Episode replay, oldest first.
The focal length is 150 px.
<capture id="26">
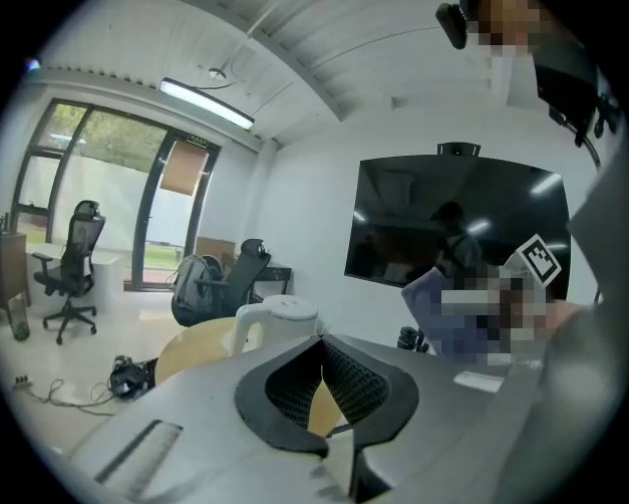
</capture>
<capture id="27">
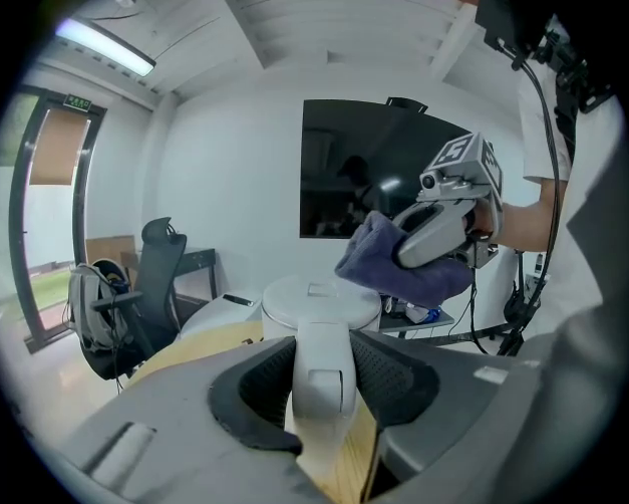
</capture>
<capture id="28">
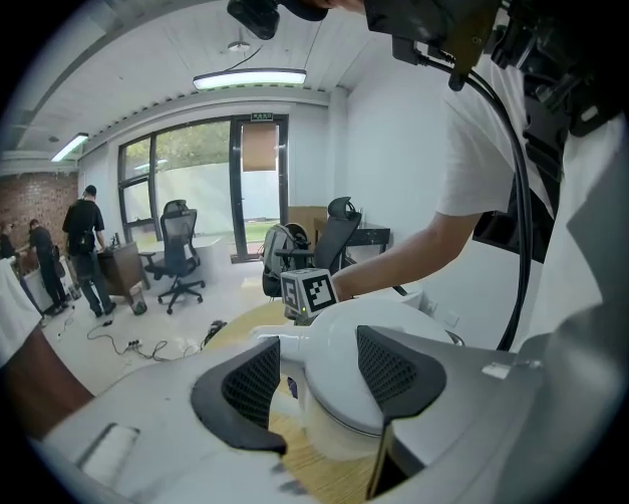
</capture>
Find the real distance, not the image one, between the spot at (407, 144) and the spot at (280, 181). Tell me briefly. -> Just about 1.93 metres.
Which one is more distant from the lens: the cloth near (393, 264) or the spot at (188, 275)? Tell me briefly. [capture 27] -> Farther: the spot at (188, 275)
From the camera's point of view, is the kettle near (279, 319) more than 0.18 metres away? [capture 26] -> Yep
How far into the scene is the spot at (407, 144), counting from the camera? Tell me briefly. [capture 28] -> About 0.94 metres from the camera.
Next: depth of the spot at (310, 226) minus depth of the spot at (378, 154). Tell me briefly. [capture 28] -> 1.03 metres, approximately.
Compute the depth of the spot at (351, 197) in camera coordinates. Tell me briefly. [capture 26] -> Maybe 1.31 metres.
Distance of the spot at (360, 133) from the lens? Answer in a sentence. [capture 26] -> It's about 1.31 metres away.
